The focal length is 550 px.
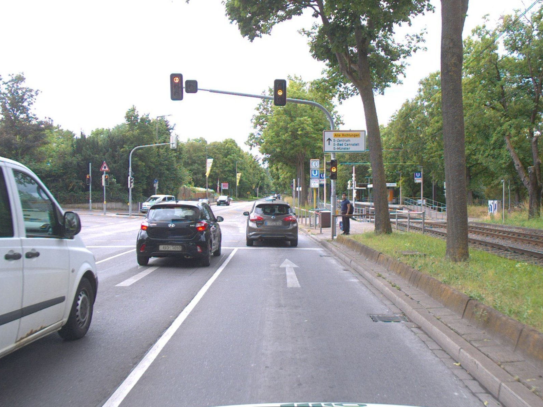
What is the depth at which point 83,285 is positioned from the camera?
6.08 meters

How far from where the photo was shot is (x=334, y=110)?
175ft

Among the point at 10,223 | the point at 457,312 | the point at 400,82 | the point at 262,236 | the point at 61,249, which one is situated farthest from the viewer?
the point at 400,82

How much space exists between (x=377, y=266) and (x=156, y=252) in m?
4.93

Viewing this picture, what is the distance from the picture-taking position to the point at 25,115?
178 feet

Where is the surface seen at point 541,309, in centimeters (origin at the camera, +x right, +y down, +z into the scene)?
(291, 109, 580)

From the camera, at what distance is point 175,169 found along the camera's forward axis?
71619 millimetres

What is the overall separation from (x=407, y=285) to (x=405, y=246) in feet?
16.2

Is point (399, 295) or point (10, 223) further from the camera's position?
point (399, 295)

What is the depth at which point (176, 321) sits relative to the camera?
23.1ft

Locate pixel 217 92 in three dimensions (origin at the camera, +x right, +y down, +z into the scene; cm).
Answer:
(-225, -443, 2302)

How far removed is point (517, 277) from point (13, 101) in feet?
178

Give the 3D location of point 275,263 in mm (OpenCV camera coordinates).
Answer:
(101, 1406, 13445)

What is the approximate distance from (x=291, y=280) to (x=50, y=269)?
6005 mm

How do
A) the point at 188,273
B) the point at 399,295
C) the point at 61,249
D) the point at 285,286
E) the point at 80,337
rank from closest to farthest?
the point at 61,249 → the point at 80,337 → the point at 399,295 → the point at 285,286 → the point at 188,273

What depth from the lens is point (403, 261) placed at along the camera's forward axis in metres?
10.4

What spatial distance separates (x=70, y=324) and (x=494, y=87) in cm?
3852

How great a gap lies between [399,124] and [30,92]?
3963cm

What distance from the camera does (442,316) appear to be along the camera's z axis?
6718 mm

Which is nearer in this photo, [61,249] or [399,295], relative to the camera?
[61,249]

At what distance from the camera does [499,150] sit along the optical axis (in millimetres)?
36567

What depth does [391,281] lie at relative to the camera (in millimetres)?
9511

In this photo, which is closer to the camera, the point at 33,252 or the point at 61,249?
the point at 33,252
